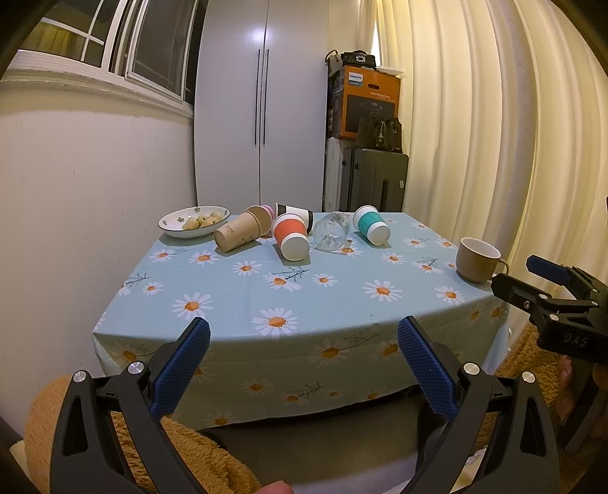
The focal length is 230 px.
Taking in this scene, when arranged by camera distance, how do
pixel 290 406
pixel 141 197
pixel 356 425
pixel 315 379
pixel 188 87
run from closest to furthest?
pixel 315 379, pixel 290 406, pixel 356 425, pixel 141 197, pixel 188 87

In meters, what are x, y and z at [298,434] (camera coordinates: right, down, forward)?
(-0.014, 0.481, 0.485)

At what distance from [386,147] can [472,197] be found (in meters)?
0.619

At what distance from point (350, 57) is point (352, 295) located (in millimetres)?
1634

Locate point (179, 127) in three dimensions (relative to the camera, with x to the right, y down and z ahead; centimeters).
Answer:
(-82.4, -83.5, 123.1)

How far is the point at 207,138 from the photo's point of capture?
4.943 ft

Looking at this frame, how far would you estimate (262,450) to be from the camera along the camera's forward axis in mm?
435

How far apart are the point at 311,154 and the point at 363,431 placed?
176.1cm

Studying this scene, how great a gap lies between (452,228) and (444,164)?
1.216 ft

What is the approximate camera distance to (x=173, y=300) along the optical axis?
328 millimetres

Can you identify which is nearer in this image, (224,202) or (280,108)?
(280,108)

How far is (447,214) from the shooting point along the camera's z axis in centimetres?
115.8

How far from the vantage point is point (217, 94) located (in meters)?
1.365

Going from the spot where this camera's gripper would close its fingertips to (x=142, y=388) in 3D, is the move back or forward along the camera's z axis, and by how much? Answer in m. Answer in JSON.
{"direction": "back", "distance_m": 0.074}

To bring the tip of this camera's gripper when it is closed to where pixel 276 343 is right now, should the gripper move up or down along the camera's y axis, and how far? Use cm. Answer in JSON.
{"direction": "down", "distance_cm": 8.0}

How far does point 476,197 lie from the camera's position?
0.906m

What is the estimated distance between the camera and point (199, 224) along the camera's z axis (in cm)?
56.8

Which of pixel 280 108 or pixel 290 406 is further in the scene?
pixel 280 108

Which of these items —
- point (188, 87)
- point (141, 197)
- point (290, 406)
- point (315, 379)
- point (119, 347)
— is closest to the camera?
point (119, 347)

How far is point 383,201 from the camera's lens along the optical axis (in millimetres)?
1442

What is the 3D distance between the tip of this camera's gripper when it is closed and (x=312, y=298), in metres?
0.231

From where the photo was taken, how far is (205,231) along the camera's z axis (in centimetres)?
53.5

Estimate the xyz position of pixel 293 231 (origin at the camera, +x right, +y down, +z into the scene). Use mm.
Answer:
(-21, -43, 455)

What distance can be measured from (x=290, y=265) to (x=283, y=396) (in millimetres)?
244

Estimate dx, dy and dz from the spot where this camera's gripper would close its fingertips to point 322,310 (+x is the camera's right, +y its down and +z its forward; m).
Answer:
(0.026, 0.047, 0.202)

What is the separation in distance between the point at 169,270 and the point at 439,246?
0.651m

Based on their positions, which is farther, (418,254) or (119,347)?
(418,254)
